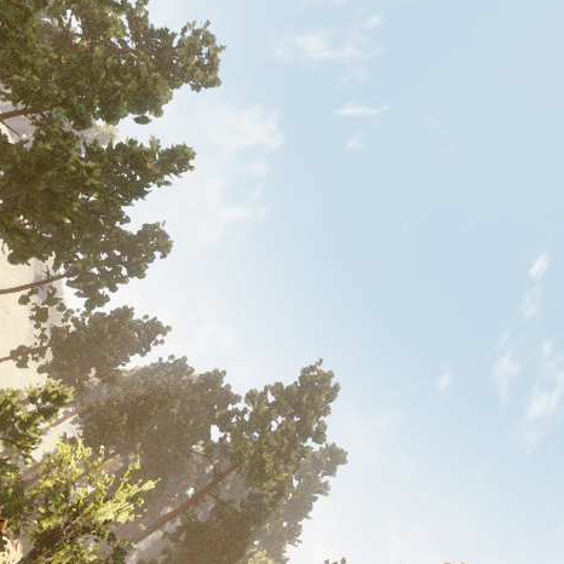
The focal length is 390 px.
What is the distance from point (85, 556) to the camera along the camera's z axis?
23377 millimetres

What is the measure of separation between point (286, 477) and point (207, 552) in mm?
15434

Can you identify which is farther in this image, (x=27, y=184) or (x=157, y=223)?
(x=157, y=223)

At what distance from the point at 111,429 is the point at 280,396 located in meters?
26.4

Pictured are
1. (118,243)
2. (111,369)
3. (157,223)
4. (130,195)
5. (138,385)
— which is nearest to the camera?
(130,195)

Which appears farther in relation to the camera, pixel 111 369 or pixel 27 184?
pixel 111 369

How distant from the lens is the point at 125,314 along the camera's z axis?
60.8 meters

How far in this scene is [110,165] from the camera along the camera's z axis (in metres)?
43.6

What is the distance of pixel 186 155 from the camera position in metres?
49.9

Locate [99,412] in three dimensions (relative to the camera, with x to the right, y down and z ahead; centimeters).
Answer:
(-2429, 1762, 5170)

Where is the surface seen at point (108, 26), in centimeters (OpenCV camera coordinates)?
(-1641, -2402, 4042)

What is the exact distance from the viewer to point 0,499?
25.5 m

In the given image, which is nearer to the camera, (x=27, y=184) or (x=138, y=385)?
(x=27, y=184)

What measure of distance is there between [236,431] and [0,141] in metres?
46.8

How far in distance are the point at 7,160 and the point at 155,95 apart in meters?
15.4

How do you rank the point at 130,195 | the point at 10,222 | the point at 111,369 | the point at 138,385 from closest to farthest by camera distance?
the point at 10,222 < the point at 130,195 < the point at 111,369 < the point at 138,385

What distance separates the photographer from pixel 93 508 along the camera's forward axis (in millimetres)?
27373

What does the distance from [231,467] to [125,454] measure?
19974 millimetres

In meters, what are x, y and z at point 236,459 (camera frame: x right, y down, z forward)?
(-6.75, 26.49, 55.61)

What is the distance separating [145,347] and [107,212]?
95.9 ft

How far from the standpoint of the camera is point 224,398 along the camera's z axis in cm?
7133

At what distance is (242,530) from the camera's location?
58.0 meters

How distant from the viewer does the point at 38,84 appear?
110ft
